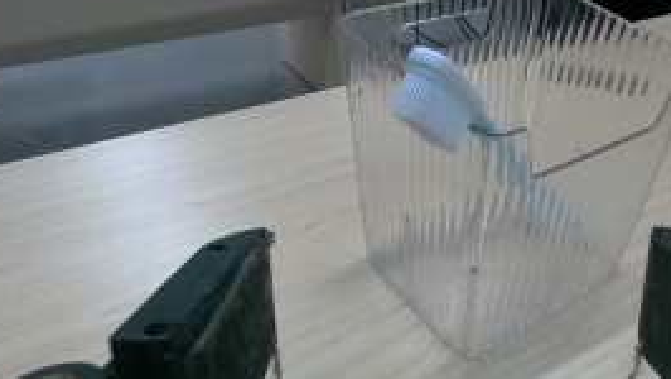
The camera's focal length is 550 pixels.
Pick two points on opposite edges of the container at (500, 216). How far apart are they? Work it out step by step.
Real span: about 12.6 cm
Edges: (358, 185), (666, 148)
Span in the image = sqrt((666 - 358)^2 + (185 - 148)^2) = 310 px
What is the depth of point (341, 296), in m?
0.248
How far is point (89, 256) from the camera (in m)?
0.269
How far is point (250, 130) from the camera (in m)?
0.378
